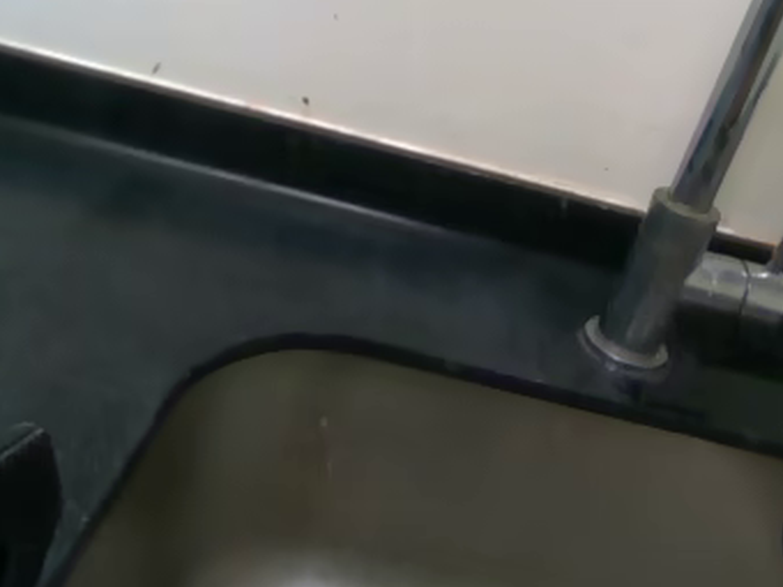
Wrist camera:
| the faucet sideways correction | right: 12.3 centimeters |
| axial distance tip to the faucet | 25.6 centimeters |
